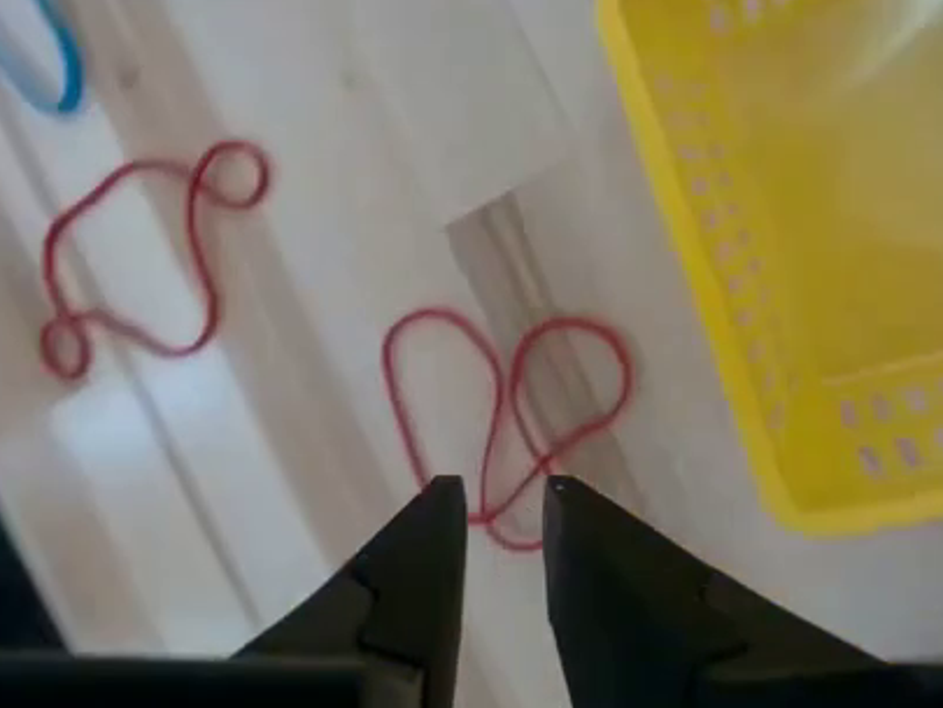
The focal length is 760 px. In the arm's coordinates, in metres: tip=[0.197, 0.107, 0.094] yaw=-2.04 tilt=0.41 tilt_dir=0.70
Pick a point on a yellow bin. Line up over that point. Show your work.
Yellow bin: at (804, 303)
Where the gripper would land: (616, 372)
Error right in the image ≈ 0.045 m
Error up in the image ≈ 0.022 m
Image right, in the arm's axes = (cos(yaw), sin(yaw)) = (cos(-2.04), sin(-2.04)) = (-0.452, -0.892)
Image up, in the arm's axes = (-sin(yaw), cos(yaw)) = (0.892, -0.452)
Move = error right × image right + error up × image up = 0.045 × (-0.452, -0.892) + 0.022 × (0.892, -0.452) = (-0.001, -0.050) m
Goal = tip + move = (0.197, 0.107) + (-0.001, -0.050) = (0.196, 0.057) m
Distance to move = √((-0.001)² + (-0.050)²) = 0.050 m
Already lined up (within 0.02 m)? 0.050 ≥ 0.02, so no
